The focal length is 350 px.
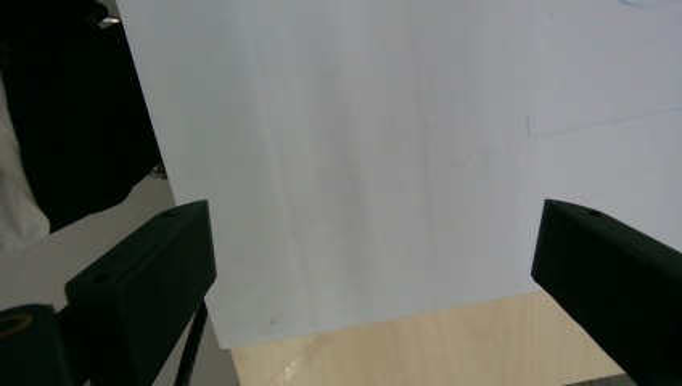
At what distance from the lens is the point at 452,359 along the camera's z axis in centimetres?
32.2

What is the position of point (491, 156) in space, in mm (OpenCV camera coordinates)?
(114, -28, 262)

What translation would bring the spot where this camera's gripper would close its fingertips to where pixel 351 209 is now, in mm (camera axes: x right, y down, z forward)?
(0, 4, 151)

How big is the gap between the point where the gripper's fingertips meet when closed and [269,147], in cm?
15.4

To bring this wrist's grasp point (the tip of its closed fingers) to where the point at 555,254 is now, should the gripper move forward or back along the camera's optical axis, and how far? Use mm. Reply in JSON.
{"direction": "back", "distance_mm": 22}

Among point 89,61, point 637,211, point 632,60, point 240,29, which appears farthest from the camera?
point 89,61

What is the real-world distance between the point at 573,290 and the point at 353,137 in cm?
18.5

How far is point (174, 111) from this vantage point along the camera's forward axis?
0.24 metres

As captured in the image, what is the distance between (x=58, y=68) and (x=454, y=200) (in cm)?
45.3

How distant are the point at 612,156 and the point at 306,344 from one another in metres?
0.29

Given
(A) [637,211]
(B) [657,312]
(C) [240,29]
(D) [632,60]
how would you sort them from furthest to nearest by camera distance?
(A) [637,211] → (D) [632,60] → (C) [240,29] → (B) [657,312]

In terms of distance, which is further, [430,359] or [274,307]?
[430,359]

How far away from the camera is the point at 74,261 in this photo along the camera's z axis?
0.99 metres

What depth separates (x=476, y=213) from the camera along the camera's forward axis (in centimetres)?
27.1

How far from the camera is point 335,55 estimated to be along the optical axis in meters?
0.24

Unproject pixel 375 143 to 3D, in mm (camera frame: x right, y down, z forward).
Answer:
(26, -36, 254)

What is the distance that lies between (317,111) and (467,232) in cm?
14.8

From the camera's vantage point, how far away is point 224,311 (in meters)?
0.27

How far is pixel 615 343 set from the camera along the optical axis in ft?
0.24

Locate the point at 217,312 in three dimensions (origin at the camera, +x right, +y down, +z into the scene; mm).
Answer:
(-95, 93, 273)

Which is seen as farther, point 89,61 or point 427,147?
point 89,61

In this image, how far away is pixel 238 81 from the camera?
237 millimetres

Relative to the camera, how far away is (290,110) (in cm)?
24.4

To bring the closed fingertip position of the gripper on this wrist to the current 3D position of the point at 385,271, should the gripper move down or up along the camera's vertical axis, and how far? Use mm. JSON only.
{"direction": "down", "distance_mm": 53}

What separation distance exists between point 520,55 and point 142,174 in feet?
1.33

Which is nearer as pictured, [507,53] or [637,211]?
[507,53]

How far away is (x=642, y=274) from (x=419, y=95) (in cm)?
20.1
